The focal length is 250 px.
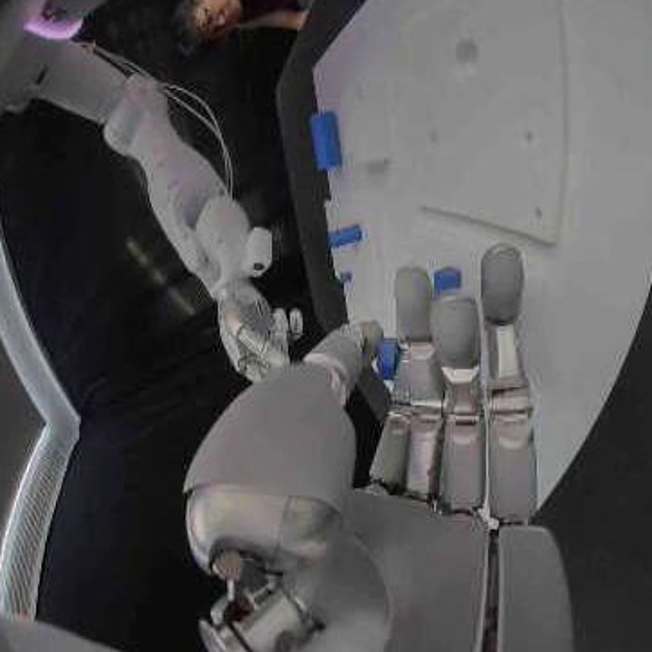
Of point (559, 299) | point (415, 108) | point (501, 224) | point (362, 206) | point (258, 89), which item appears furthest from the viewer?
point (258, 89)

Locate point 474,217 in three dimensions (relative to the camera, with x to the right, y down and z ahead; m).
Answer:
(0.089, -0.056, 0.127)

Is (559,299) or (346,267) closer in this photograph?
(559,299)

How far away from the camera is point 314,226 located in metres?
0.541

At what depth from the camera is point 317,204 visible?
0.469 m

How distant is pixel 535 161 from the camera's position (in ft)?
0.255

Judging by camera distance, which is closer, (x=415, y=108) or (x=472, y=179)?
(x=472, y=179)

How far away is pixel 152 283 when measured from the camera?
1.152 m

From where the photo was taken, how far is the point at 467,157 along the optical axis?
11.7 centimetres

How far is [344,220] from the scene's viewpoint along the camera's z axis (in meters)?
0.333

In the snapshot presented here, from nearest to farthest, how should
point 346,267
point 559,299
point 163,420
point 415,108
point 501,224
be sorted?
point 559,299
point 501,224
point 415,108
point 346,267
point 163,420

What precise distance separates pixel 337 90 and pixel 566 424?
1.126 feet

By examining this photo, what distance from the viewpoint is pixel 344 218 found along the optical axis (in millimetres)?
332

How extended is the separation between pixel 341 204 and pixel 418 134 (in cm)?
19.3

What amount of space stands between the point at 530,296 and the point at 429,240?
92 millimetres

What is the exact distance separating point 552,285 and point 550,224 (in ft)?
0.091

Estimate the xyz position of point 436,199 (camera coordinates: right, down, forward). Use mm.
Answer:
(77, -74, 154)

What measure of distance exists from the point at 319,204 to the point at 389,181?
266mm

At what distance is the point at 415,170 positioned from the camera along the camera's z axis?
0.172 meters

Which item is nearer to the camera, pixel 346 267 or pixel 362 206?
pixel 362 206

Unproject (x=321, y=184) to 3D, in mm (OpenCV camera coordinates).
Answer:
(-12, -203, 414)

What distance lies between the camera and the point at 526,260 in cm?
10.5

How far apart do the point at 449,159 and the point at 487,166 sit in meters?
0.031
